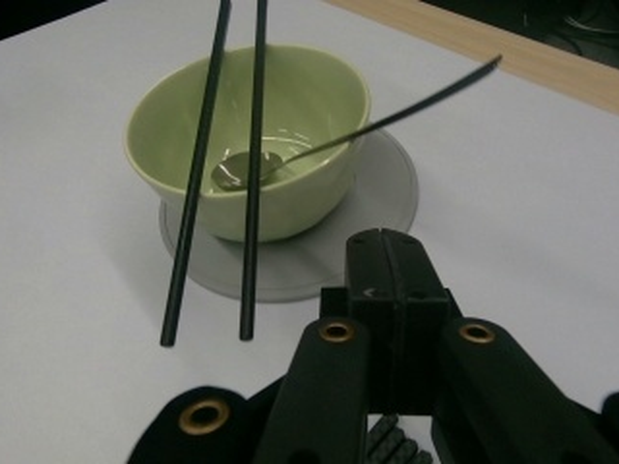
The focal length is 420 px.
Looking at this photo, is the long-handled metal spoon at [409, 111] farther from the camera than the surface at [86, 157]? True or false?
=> false
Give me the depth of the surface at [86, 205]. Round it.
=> Depth: 28 cm.
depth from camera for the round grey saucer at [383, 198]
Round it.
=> The round grey saucer at [383, 198] sits about 25 cm away.
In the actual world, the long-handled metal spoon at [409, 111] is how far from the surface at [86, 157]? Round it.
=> The distance is about 25 cm.
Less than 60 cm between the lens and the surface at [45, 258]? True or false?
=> true
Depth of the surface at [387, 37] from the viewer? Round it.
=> Depth: 37 cm.
